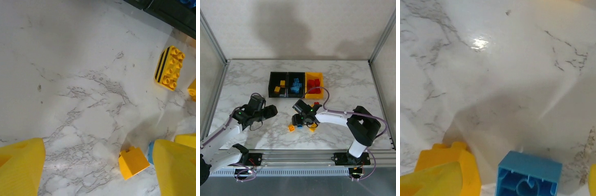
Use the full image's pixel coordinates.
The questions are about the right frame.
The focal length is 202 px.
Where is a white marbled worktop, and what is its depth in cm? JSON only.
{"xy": [514, 73], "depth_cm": 11.8}
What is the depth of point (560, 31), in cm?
10.7
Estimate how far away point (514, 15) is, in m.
0.113
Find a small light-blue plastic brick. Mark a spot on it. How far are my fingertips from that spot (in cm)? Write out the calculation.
Where the fingertips would meet: at (525, 173), depth: about 9.3 cm
Small light-blue plastic brick: at (528, 189), depth: about 11.3 cm
Forward = object depth - fingertip depth = 11.3 - 9.3 = 2.0 cm
Right of the fingertips: about 0.2 cm
Down from the fingertips: about 1.6 cm
Straight-line distance = sqrt(forward^2 + right^2 + down^2) = sqrt(2.0^2 + 0.2^2 + 1.6^2) = 2.6 cm
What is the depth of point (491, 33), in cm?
11.8
